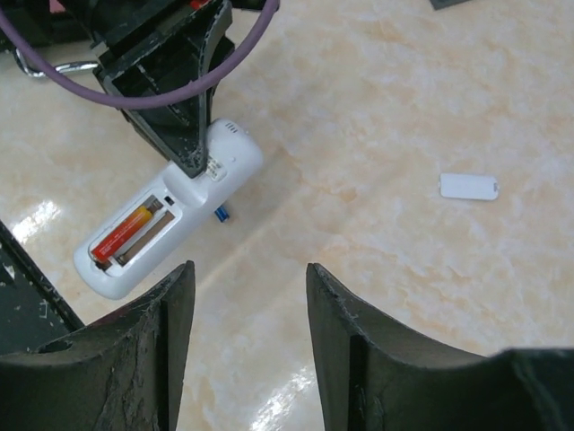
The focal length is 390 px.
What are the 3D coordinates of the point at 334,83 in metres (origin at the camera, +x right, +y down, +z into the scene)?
(0.053, -0.148, 0.440)

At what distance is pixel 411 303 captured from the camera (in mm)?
394

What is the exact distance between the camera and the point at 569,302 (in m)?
0.42

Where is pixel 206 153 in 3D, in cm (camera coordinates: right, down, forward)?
(-5.2, -4.0, 24.9)

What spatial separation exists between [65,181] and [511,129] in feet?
1.60

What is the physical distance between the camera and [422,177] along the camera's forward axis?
1.405 feet

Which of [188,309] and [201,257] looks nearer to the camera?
[188,309]

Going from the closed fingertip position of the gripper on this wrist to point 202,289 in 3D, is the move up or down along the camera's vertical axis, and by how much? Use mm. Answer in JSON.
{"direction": "down", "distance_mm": 49}

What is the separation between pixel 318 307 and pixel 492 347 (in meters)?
0.35

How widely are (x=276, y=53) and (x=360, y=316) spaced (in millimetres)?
402

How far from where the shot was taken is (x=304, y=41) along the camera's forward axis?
1.466 ft

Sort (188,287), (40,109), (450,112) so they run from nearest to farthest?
(188,287)
(40,109)
(450,112)

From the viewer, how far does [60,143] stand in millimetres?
379

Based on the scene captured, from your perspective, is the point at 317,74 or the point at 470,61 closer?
the point at 317,74

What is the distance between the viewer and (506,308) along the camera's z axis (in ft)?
1.34

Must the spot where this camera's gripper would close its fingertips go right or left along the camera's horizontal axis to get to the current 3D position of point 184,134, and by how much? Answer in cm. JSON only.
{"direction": "left", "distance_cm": 5.2}

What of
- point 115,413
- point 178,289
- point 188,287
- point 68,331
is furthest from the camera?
point 68,331

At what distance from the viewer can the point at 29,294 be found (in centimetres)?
34.1

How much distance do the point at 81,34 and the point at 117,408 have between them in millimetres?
440

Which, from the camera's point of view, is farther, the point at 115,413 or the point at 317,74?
the point at 317,74

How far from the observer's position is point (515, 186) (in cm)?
44.2

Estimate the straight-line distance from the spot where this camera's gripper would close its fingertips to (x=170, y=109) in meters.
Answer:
0.15

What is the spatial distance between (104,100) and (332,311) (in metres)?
0.20

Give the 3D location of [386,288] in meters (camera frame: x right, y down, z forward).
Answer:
(0.098, 0.073, 0.394)

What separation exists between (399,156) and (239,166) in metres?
0.23

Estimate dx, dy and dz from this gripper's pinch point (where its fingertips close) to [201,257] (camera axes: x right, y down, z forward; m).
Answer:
(-0.070, 0.019, 0.226)

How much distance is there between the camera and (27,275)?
34.5 cm
